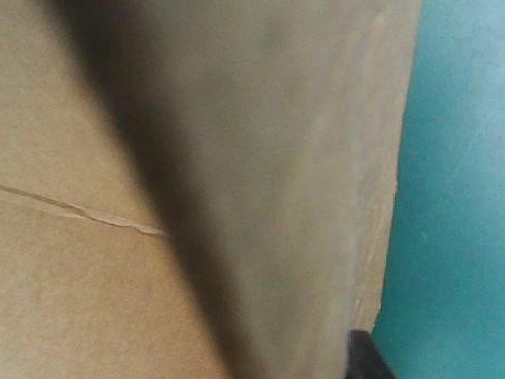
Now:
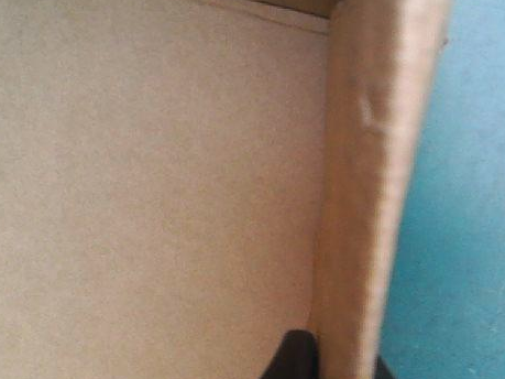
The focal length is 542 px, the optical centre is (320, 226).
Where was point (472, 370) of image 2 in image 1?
[426, 236]
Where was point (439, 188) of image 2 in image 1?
[423, 82]
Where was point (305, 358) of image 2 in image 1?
on the gripper
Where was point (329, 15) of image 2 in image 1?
out of view
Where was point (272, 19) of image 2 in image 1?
out of view
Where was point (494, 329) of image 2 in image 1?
[449, 203]
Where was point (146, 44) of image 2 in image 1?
out of view
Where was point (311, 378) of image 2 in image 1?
on the gripper
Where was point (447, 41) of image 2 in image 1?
out of view
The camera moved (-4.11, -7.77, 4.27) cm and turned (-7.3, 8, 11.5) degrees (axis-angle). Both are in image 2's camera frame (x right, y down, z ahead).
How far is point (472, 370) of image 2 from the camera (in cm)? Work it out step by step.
Match in image 1: (426, 236)
Lens distortion: small
Without the rotation = (426, 236) rotated by (7.3, -8, -11.5) degrees = (343, 154)
Disparity in y = 154 - 370 = -216 px
Pixels from centre = 154 - 226 = -72 px
Depth = (focal length * move down - pixels from centre * move ahead) / disparity = (542 * (-7.77) - (-72) * 4.27) / (-216) = (-4211.34 - (-307.44)) / (-216) = -3903.9 / (-216) = 18.1 cm
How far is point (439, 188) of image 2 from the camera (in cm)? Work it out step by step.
Match in image 1: (423, 82)
Lens distortion: small
Without the rotation = (423, 82) rotated by (7.3, -8, -11.5) degrees = (311, -3)
Disparity in y = -3 - 188 = -191 px
Pixels from centre = -3 - 226 = -229 px
Depth = (focal length * move down - pixels from centre * move ahead) / disparity = (542 * (-7.77) - (-229) * 4.27) / (-191) = (-4211.34 - (-977.83)) / (-191) = -3233.51 / (-191) = 16.9 cm
